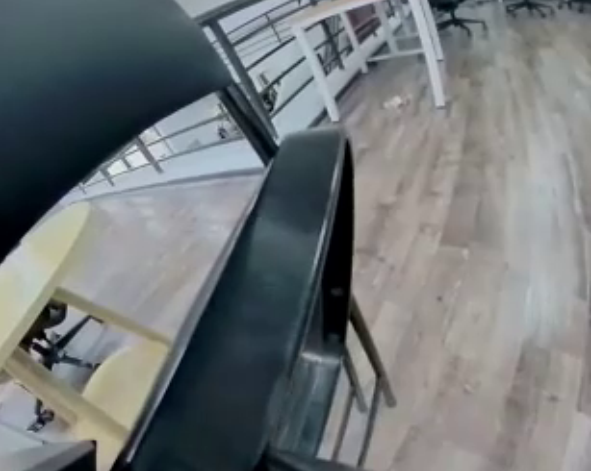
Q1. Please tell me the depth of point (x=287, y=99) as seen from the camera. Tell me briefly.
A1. Along the camera's viewing axis, point (x=287, y=99) is 2.24m out.

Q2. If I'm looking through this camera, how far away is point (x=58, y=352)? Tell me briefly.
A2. Measured from the camera, point (x=58, y=352) is 1.01m away.

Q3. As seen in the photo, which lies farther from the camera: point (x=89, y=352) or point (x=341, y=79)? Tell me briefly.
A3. Measured from the camera, the farther of point (x=89, y=352) and point (x=341, y=79) is point (x=341, y=79).

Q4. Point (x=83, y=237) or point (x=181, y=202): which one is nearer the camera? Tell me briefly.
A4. Between point (x=83, y=237) and point (x=181, y=202), the lens is nearest to point (x=83, y=237).

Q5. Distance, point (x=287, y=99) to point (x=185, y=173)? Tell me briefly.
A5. Point (x=287, y=99) and point (x=185, y=173) sit about 1.01m from each other.

